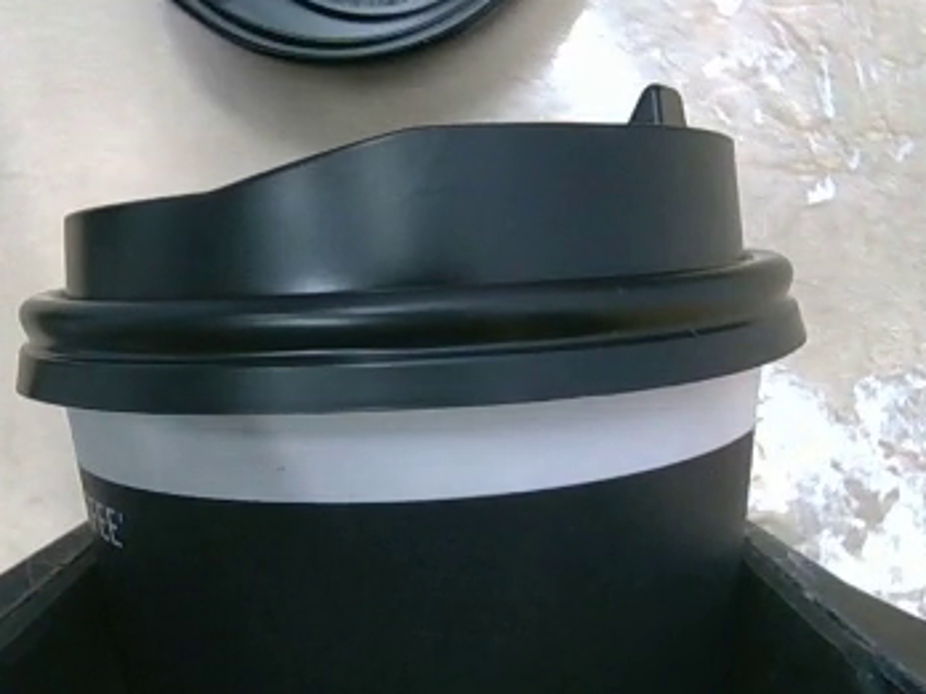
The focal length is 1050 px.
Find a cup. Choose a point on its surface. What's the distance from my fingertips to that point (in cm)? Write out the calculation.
Where the fingertips would meet: pixel (423, 528), depth ≈ 14.9 cm
Cup: pixel (408, 392), depth ≈ 8.4 cm
Ahead = object depth - fingertip depth = 8.4 - 14.9 = -6.5 cm
Right of the fingertips ≈ -0.1 cm
Down from the fingertips ≈ -1.9 cm
Straight-line distance = sqrt(ahead^2 + right^2 + down^2) = sqrt((-6.5)^2 + (-0.1)^2 + (-1.9)^2) = 6.8 cm
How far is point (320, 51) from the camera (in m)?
0.191
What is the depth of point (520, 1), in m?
0.202
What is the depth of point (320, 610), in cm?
9.1
